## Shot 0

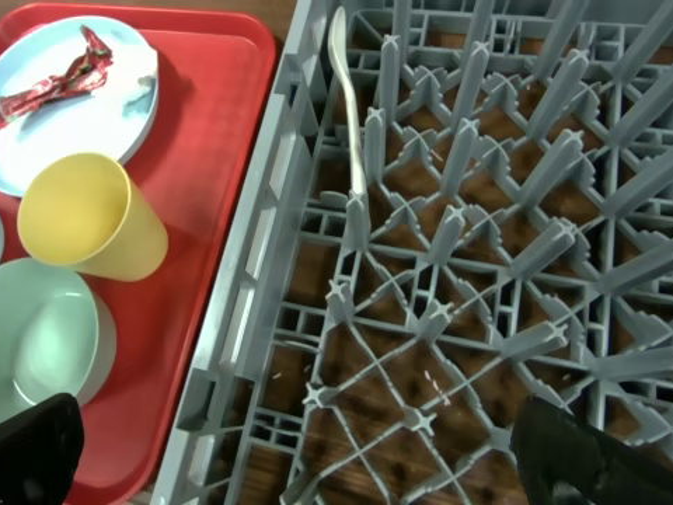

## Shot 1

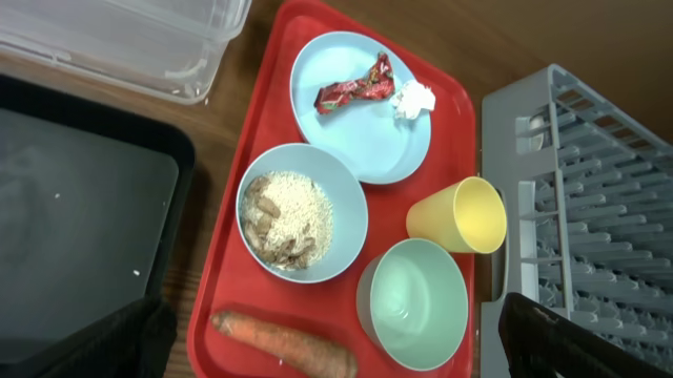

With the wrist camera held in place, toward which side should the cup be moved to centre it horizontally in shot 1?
left

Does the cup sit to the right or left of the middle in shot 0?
left

